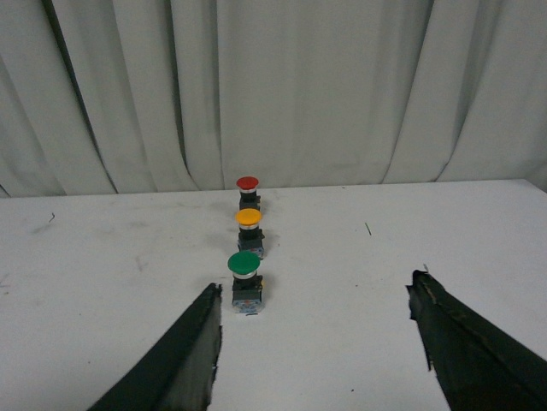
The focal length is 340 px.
Could you tell me how far to the left or right the yellow button seen at (248, 216) is from the fingers, in m? No need to be exact. 0.05 metres left.
How far should I advance the hand so its fingertips are level with the yellow button seen at (248, 216), in m? No need to be exact. About 0.34 metres.
What is the lateral distance, with direction, from the gripper tips to the green button seen at (244, 263), in m? No need to be exact. 0.04 metres left.
Range to the green button seen at (244, 263), in m? No need to be exact. About 0.40 metres.
